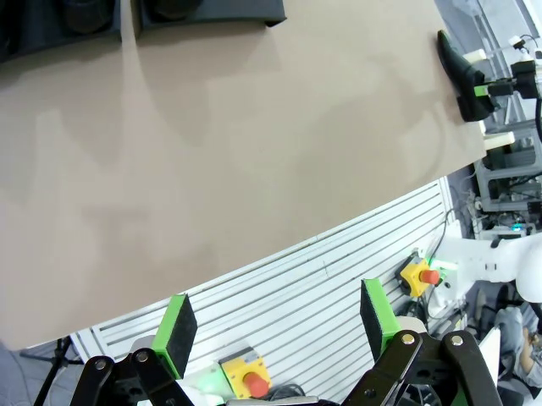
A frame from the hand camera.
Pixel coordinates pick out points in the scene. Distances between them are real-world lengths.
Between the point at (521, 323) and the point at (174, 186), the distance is 248.0 cm.
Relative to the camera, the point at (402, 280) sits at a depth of 73.9 cm.
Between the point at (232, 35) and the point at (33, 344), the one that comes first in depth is the point at (33, 344).
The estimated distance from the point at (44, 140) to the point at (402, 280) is 81.2 cm.
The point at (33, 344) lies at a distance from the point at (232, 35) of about 54.3 cm.
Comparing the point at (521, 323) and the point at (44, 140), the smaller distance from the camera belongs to the point at (44, 140).
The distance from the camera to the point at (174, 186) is 39.3 cm.
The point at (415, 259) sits 74.0 cm from the camera.
